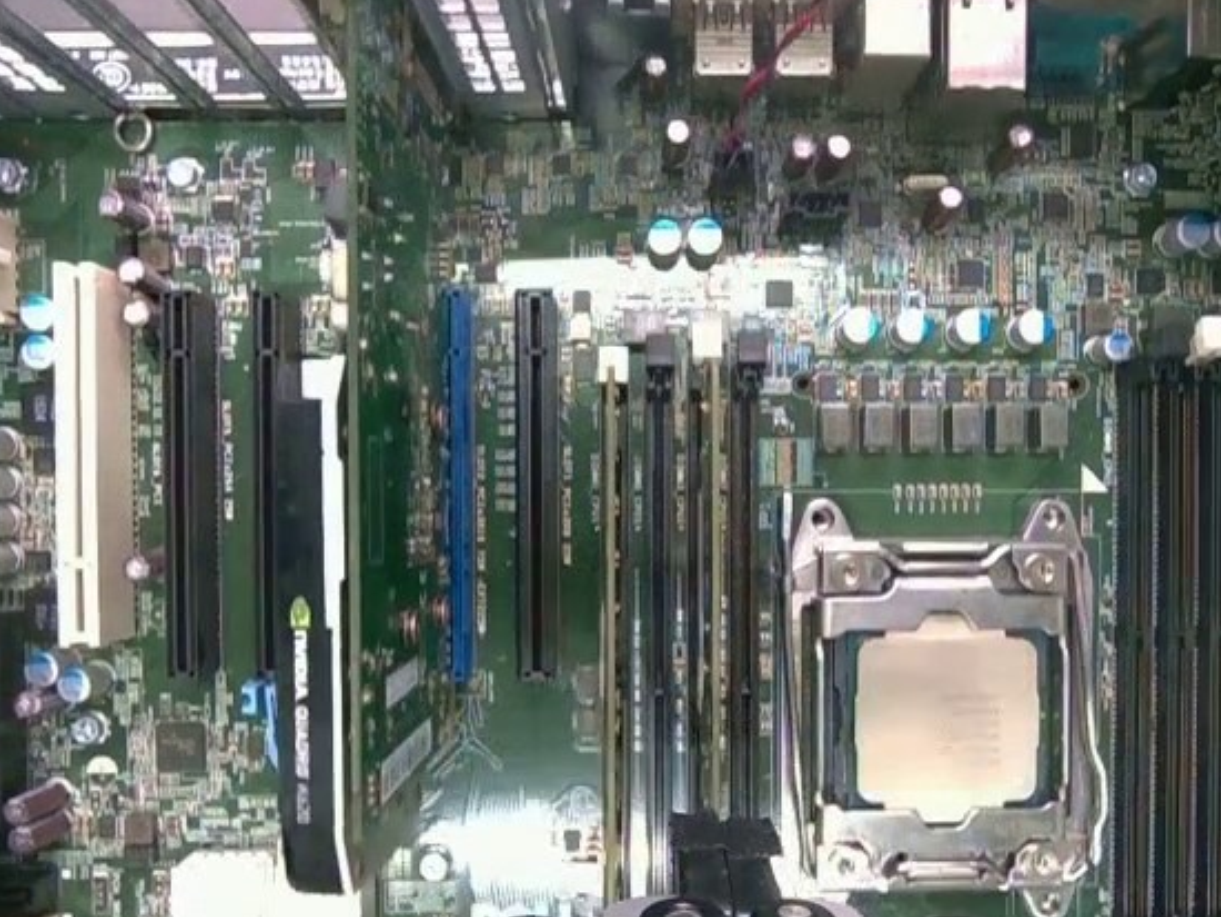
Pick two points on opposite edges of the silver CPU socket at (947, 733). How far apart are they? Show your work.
Physical size ≈ 8.3 cm
Edges: (944, 540), (950, 887)
Size in the image = √((950 - 944)² + (887 - 540)²) = 347 px
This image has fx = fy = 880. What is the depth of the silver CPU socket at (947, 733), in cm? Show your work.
Depth = focal length × physical size / size in the image = 880 × 8.3 / 347 = 21.0 cm
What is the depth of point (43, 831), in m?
0.202
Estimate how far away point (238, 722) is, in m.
0.210
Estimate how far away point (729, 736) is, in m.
0.210
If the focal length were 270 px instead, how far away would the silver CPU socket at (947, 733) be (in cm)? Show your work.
Depth = focal length × physical size / size in the image = 270 × 8.3 / 347 = 6.5 cm
